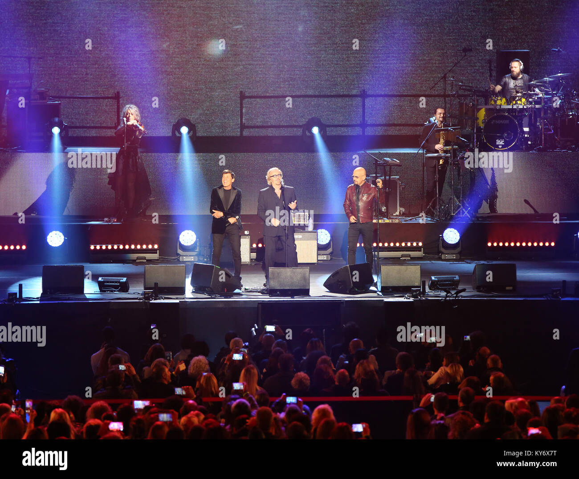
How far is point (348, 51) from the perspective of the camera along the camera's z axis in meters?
14.0

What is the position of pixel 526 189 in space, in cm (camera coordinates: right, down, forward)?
(480, -101, 1403)

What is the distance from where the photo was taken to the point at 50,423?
4398mm

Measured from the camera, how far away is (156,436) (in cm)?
422

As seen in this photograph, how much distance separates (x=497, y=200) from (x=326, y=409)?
10468mm

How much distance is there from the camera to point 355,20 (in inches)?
549

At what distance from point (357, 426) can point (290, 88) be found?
1047 cm

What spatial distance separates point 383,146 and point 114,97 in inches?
211

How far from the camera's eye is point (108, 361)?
625cm

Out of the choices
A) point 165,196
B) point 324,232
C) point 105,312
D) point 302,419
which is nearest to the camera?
point 302,419

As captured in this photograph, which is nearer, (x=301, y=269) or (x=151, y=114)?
(x=301, y=269)

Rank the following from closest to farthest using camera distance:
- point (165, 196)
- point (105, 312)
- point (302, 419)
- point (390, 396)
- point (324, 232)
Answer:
1. point (302, 419)
2. point (390, 396)
3. point (105, 312)
4. point (324, 232)
5. point (165, 196)

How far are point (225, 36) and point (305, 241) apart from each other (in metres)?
5.30

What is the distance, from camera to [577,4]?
14.0 meters

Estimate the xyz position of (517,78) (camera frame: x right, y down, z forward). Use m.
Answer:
(4.15, -2.92, 12.60)

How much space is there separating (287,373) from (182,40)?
380 inches

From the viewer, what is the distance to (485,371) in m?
6.40

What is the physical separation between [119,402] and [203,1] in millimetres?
10231

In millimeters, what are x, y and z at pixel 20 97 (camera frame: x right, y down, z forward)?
(-4748, -2498, 12234)

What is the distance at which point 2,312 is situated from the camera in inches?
308

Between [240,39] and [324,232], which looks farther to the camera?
[240,39]

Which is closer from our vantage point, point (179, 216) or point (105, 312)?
point (105, 312)

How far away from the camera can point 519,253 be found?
11289mm
